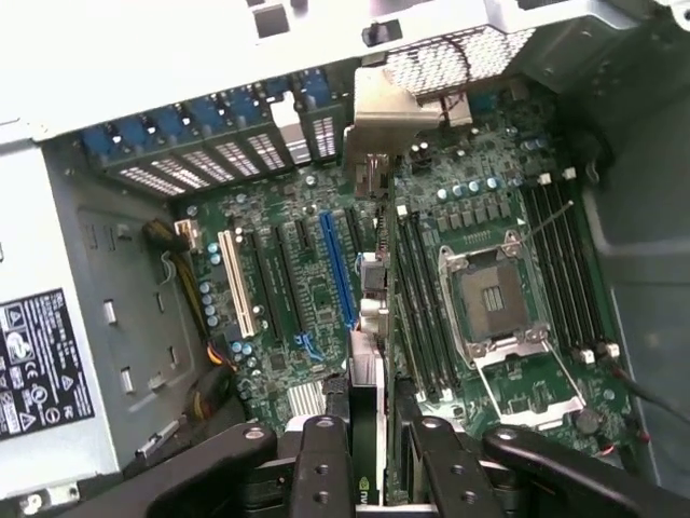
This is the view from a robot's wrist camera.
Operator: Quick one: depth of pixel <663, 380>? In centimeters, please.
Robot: 30.2cm.
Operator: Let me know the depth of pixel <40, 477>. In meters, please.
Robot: 0.201m.
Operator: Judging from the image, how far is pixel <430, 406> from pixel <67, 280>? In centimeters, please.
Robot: 26.7cm.
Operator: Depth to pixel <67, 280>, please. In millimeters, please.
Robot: 204mm.
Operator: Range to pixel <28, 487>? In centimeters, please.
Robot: 20.1cm.
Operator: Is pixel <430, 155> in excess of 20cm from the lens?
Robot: Yes.
